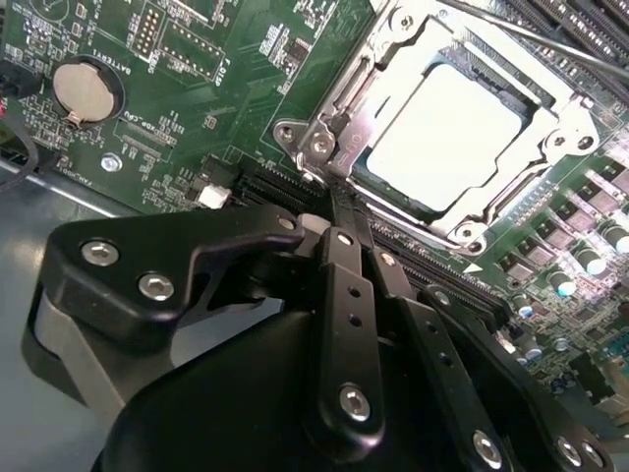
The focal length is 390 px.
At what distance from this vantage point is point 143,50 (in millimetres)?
129

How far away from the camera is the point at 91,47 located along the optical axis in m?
0.13

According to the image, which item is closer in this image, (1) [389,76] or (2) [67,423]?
(1) [389,76]

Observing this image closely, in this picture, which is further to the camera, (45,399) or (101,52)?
(45,399)

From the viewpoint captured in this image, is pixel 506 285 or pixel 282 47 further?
pixel 506 285

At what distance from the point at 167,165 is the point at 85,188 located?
0.123 feet

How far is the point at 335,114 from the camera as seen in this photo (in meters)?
0.13

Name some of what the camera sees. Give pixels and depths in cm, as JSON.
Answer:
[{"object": "cpu cover", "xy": [583, 129], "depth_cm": 13.7}, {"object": "thin metal locking lever", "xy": [521, 31], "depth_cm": 12.1}, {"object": "coin battery", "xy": [86, 88], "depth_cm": 13.1}]

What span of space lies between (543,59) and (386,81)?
52 millimetres

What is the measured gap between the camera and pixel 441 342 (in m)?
0.09

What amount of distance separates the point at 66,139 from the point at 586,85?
18.7cm

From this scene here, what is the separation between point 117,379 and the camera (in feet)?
0.20

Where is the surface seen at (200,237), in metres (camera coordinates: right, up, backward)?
(-0.025, -0.001, -0.088)

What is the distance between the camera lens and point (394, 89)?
4.99 inches

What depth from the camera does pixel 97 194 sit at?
6.26 inches

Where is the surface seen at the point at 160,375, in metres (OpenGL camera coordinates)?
(-0.026, -0.024, -0.066)

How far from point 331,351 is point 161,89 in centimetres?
11.2

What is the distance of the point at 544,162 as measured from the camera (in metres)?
0.14
